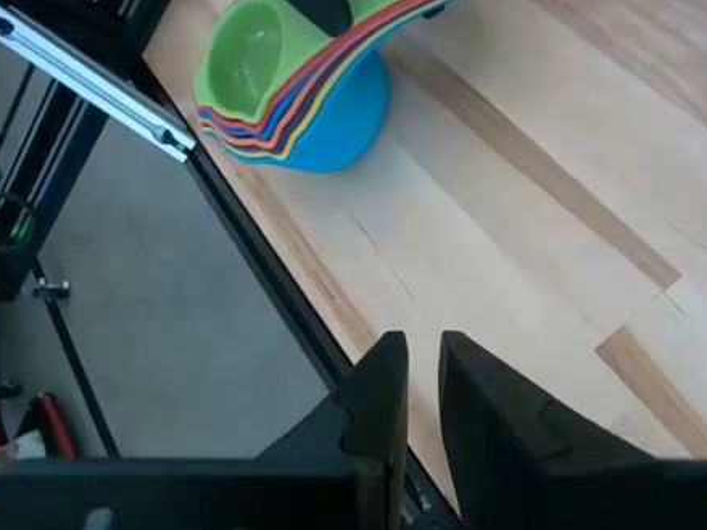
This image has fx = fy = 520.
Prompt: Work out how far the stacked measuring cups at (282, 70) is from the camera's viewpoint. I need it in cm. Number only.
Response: 22.1

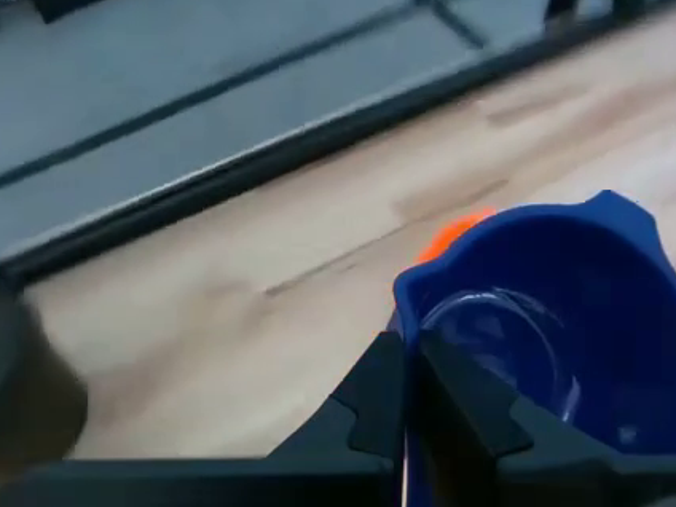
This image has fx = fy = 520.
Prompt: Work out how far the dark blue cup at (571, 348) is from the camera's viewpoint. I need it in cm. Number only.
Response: 13.3

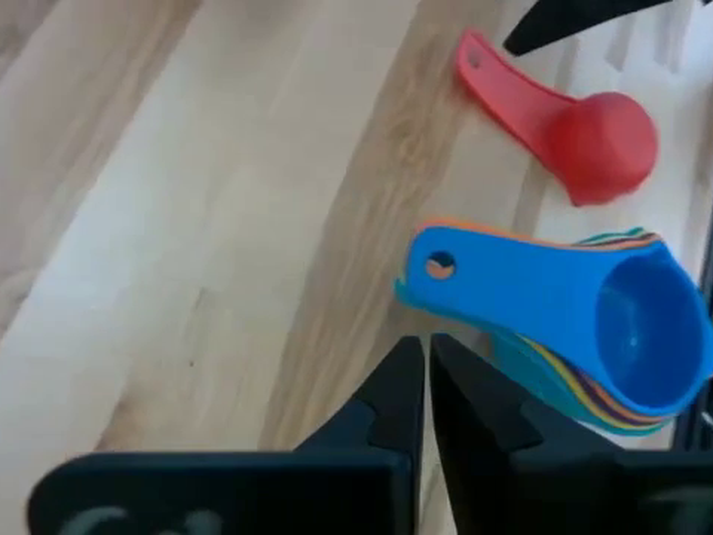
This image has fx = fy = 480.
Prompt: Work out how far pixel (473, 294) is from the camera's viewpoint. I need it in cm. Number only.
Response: 17.0

